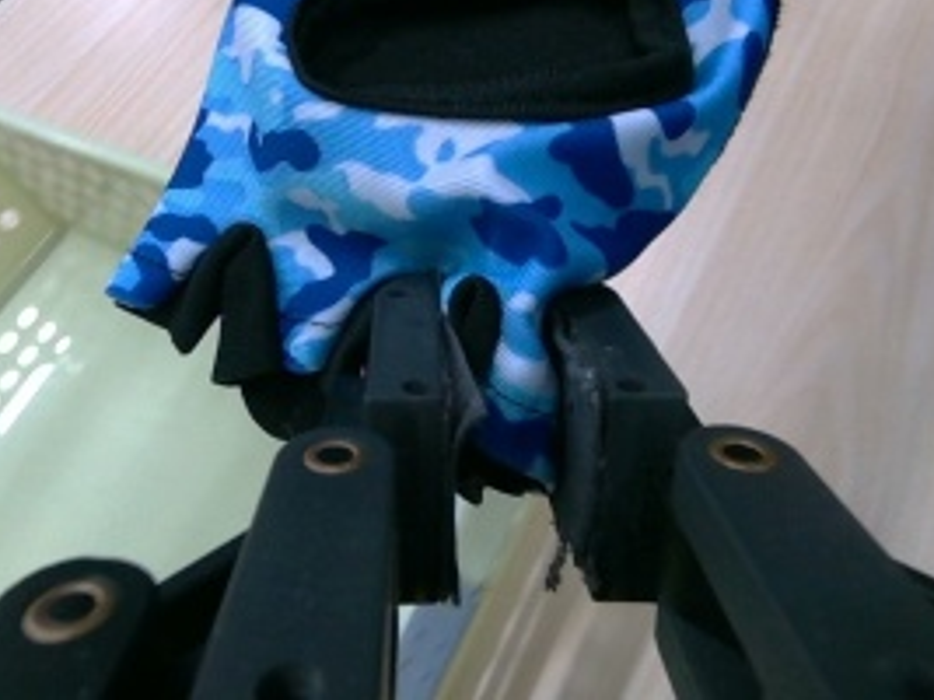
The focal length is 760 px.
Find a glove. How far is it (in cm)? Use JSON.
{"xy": [494, 43], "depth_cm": 9.6}
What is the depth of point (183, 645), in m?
0.062
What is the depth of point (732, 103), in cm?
8.7
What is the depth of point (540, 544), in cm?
23.1
